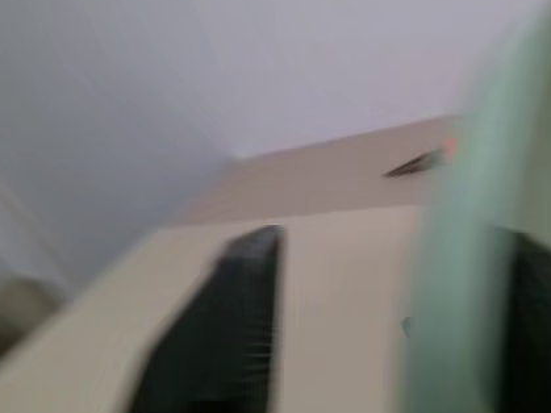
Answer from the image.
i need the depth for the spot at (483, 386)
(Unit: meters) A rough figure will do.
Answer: Roughly 0.07 m.
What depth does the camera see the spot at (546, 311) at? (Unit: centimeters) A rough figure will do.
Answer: Roughly 7 cm.
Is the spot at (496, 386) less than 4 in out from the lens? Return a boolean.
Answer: True
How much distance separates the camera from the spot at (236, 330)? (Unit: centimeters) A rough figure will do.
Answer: Roughly 7 cm.
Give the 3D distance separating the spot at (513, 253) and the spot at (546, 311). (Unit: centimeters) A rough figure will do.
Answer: Roughly 1 cm.
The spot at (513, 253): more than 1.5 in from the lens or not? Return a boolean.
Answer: True
